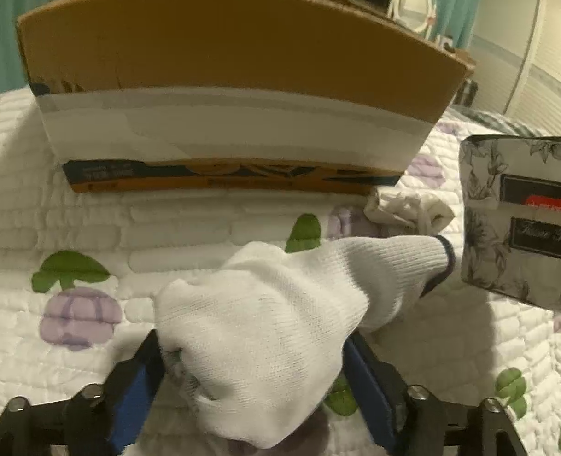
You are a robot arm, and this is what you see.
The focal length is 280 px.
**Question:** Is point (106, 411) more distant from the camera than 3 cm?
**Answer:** yep

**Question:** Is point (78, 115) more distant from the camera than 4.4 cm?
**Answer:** yep

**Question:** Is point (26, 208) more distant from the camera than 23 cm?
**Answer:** nope

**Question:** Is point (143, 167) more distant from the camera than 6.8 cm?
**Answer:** yep

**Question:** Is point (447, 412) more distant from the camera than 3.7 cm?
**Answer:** yep

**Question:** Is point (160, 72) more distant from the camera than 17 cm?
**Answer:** nope

